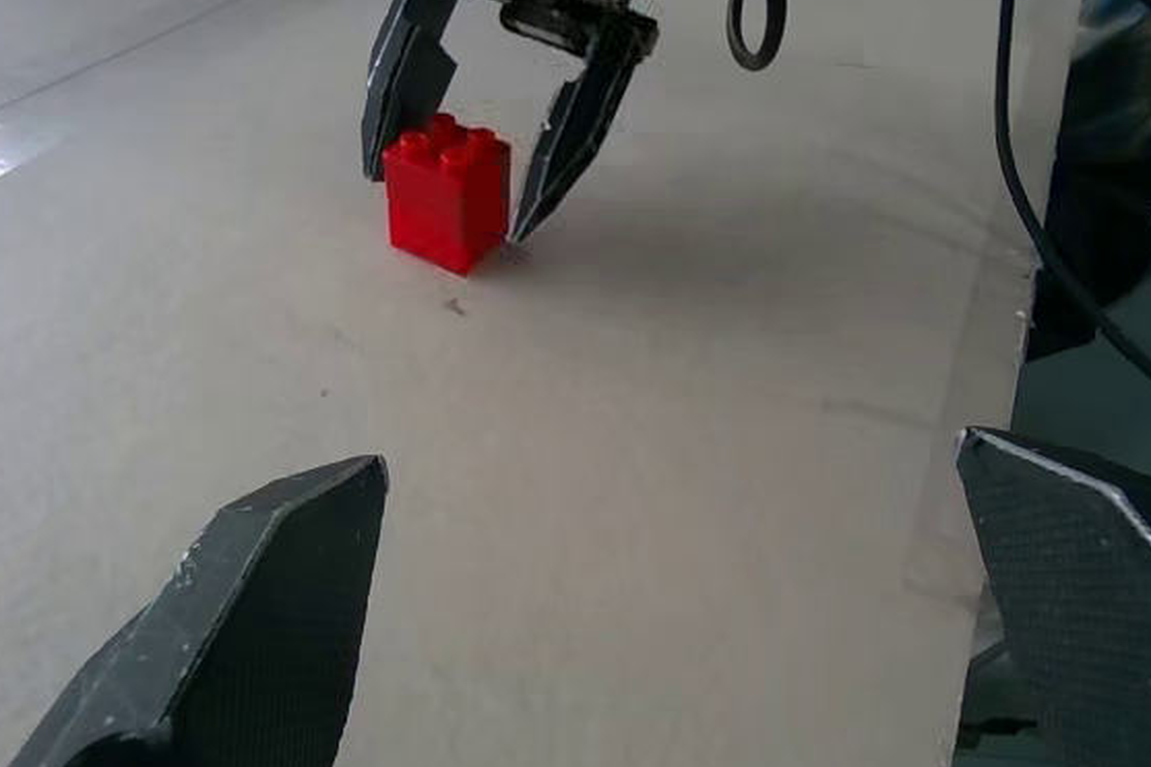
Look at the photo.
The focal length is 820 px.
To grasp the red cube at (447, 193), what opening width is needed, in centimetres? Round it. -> Approximately 4 cm
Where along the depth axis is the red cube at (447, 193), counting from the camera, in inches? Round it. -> Approximately 10 in
